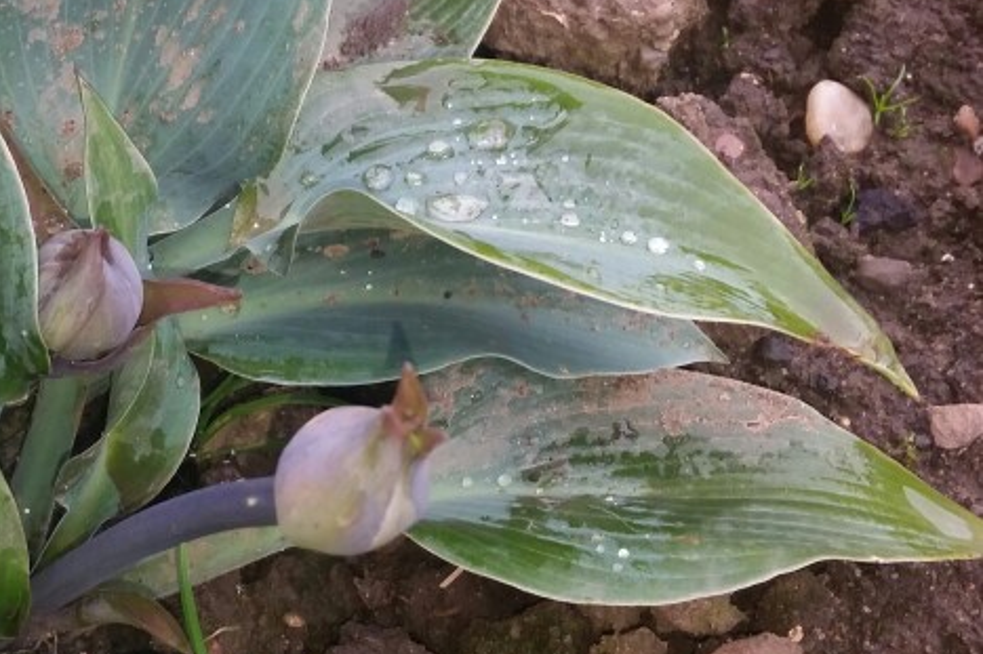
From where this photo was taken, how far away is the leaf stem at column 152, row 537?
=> The depth of the leaf stem at column 152, row 537 is 39.2 centimeters.
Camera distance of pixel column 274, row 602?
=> Seen from the camera, pixel column 274, row 602 lies at a depth of 46.2 centimeters.
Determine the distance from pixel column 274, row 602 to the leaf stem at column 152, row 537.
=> The estimated distance from the leaf stem at column 152, row 537 to pixel column 274, row 602 is 7.8 centimeters.
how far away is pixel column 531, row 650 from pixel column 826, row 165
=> The straight-line distance between pixel column 826, row 165 and pixel column 531, row 650 is 12.4 centimeters.
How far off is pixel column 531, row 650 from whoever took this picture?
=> Pixel column 531, row 650 has a depth from the camera of 44.8 centimeters.
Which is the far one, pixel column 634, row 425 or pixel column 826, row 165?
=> Between pixel column 826, row 165 and pixel column 634, row 425, the one that lies farther from the camera is pixel column 826, row 165.
